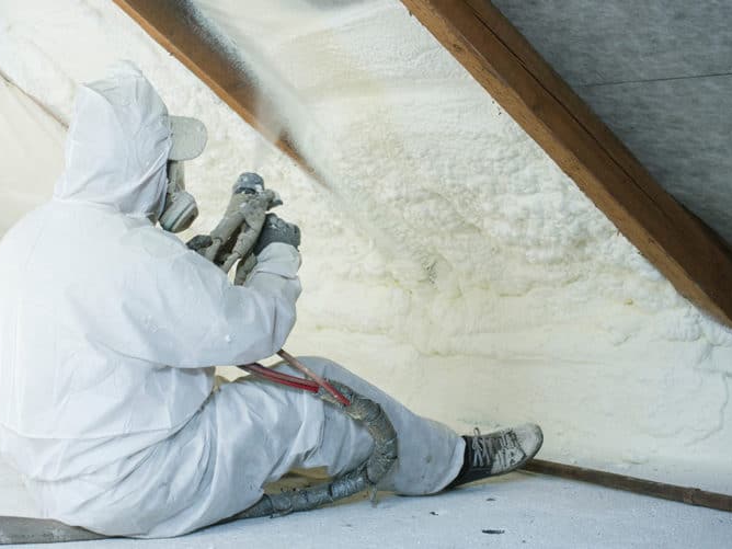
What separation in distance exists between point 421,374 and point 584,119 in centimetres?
124

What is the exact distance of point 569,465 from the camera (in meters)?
2.46

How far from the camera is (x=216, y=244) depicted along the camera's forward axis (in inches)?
79.4

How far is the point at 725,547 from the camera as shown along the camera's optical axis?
1.81 m

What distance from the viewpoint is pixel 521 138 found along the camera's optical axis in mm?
2363

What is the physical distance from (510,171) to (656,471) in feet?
2.61

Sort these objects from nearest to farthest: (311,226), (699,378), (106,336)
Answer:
(106,336) → (699,378) → (311,226)

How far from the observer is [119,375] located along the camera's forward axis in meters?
1.80

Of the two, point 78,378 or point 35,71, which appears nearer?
point 78,378

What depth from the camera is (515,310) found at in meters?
2.92

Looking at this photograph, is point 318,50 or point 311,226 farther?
point 311,226

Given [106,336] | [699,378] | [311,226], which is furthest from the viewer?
[311,226]

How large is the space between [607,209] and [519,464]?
0.59 m

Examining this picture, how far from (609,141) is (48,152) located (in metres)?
2.16

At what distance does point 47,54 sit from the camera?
3.32 metres

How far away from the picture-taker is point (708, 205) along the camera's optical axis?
2.33 meters

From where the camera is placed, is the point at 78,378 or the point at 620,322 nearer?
the point at 78,378

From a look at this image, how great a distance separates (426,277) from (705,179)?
1075 mm

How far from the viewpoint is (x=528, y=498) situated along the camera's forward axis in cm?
220

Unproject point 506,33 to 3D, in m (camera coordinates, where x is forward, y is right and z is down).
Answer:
(2.00, 0.27, -0.47)

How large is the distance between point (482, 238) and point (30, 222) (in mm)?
1356

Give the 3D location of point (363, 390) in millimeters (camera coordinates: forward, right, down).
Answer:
(2133, -6, 241)

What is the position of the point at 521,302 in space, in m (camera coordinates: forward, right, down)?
(2.91, 0.44, 0.08)
